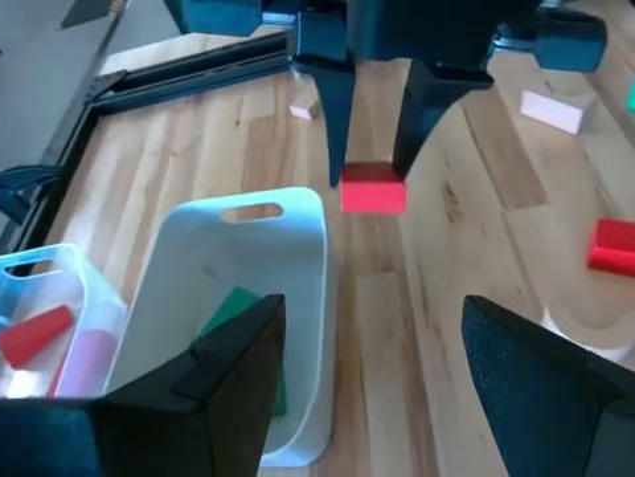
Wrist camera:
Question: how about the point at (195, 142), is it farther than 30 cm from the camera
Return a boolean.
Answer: true

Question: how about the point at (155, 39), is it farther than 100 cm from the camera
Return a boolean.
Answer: true

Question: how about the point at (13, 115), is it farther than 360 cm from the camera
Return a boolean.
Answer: false

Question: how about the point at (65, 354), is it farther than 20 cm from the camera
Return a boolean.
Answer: true

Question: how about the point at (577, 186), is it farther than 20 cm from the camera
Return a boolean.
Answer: true

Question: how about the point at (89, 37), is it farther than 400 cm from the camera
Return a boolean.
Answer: false

